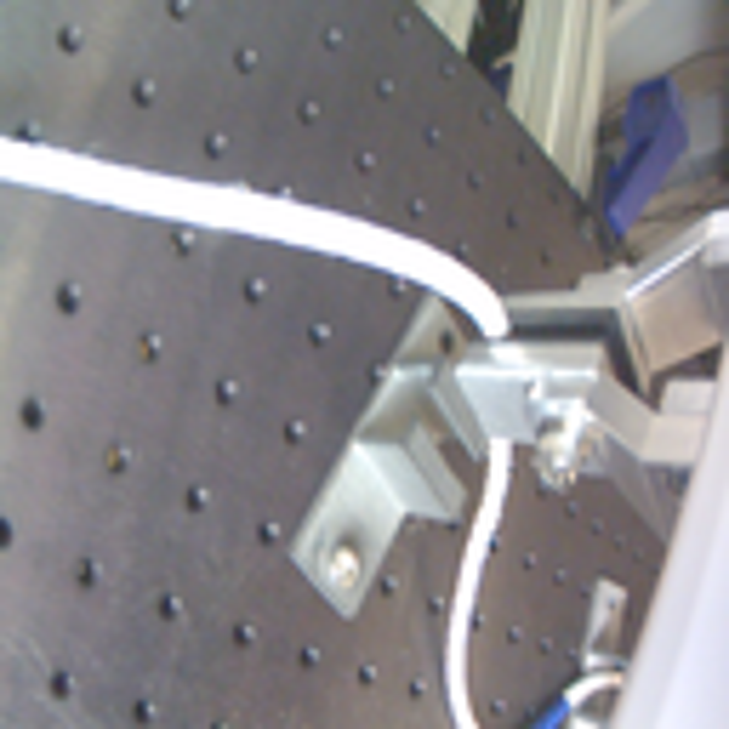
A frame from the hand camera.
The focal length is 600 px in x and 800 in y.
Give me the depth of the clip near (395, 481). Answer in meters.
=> It's 0.192 m away.
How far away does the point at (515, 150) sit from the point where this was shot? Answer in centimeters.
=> Maybe 24.9 cm.
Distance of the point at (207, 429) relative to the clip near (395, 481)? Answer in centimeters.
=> Somewhere around 6.2 cm.
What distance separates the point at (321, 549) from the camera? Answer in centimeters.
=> 18.5 cm.
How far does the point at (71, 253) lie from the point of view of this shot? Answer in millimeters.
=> It's roughly 145 mm from the lens.
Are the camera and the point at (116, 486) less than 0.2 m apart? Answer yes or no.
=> Yes.
